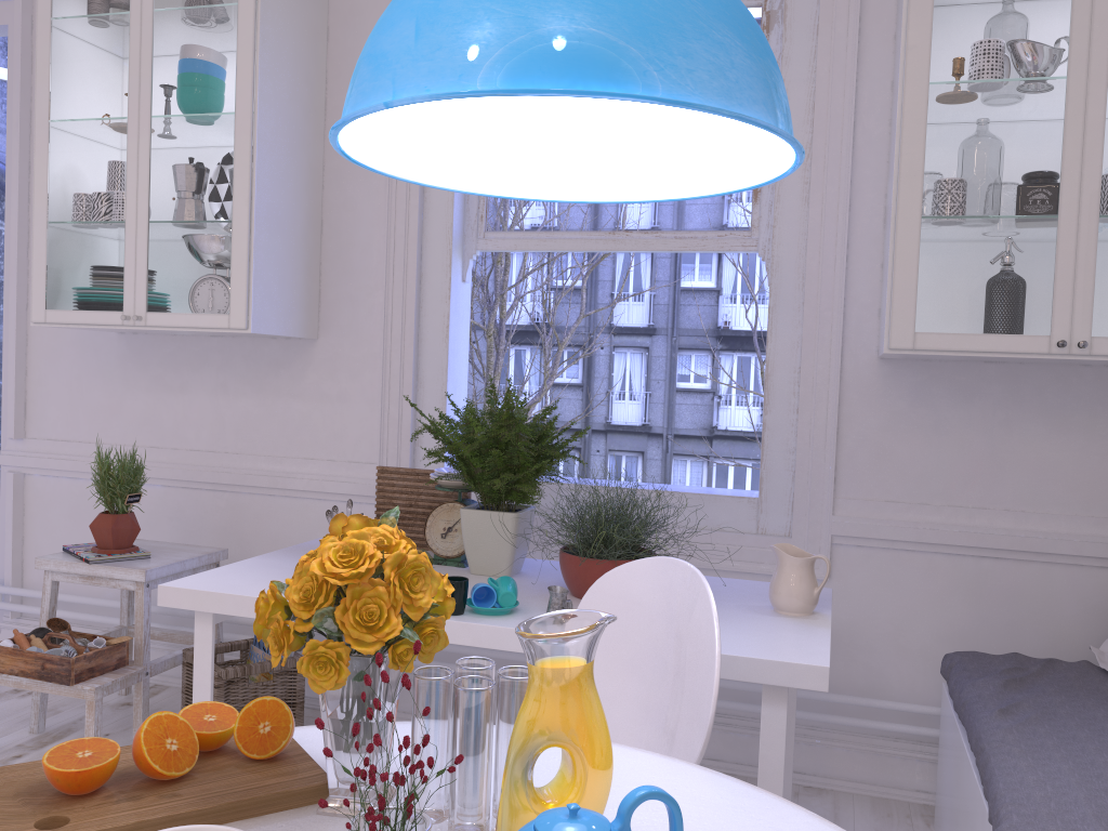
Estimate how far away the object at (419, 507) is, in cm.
282.4
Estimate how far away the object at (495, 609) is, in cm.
212.9
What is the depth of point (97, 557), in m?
2.968
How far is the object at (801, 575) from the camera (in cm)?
224.3
